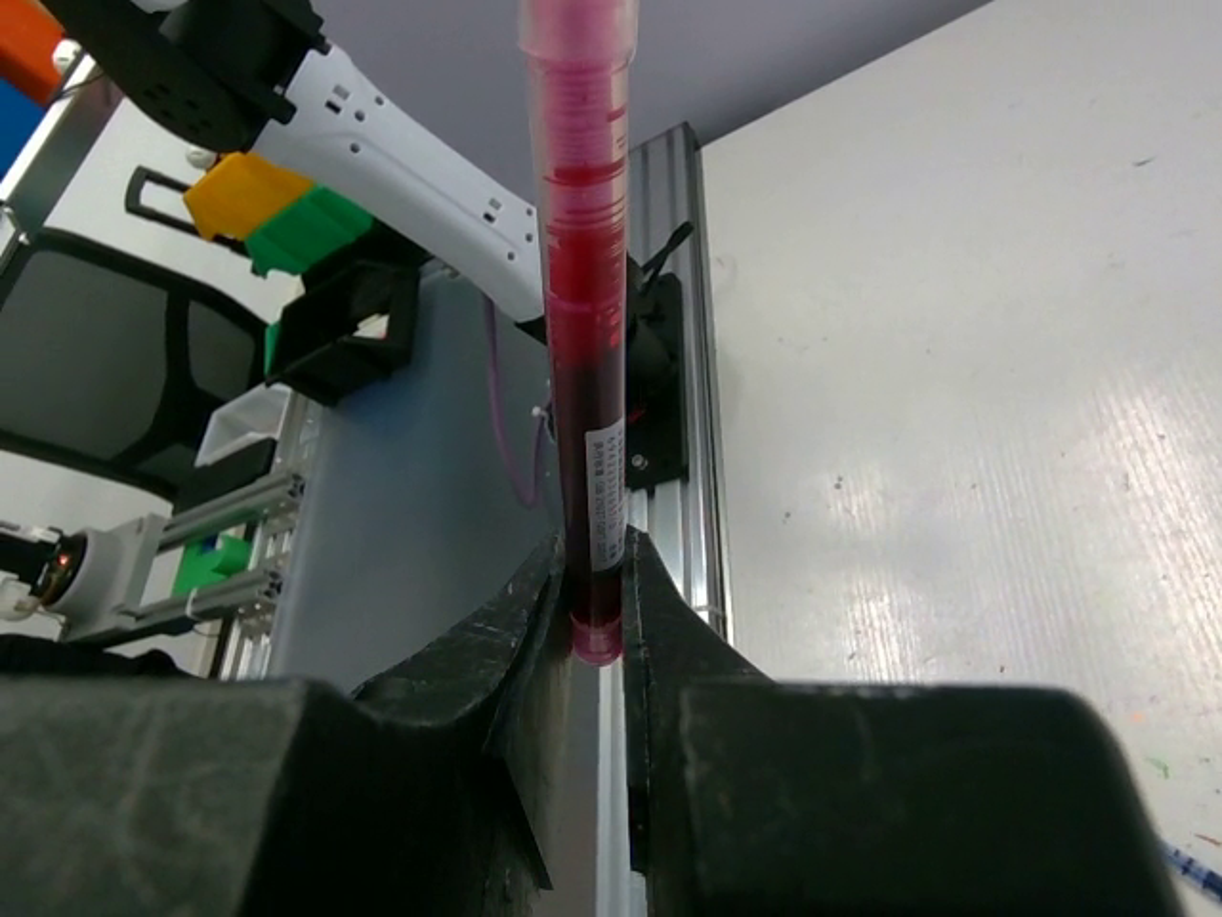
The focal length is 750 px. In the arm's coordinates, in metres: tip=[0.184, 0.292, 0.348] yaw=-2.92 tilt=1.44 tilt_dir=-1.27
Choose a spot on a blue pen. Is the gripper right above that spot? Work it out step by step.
Blue pen: at (1177, 858)
Going straight down, the gripper lands at: (956, 767)
Gap right in the picture ≈ 0.079 m
Gap up in the picture ≈ -0.060 m
Picture right, in the arm's axes = (cos(yaw), sin(yaw)) = (cos(-2.92), sin(-2.92)) = (-0.976, -0.220)
Picture up, in the arm's axes = (-sin(yaw), cos(yaw)) = (0.220, -0.976)
Move = gap right × picture right + gap up × picture up = 0.079 × (-0.976, -0.220) + (-0.060) × (0.220, -0.976) = (-0.090, 0.041) m
New position = tip + move = (0.184, 0.292) + (-0.090, 0.041) = (0.094, 0.333) m
Distance to move = √((-0.090)² + 0.041²) = 0.099 m
Lined up (within 0.02 m)? 0.099 ≥ 0.02, so no
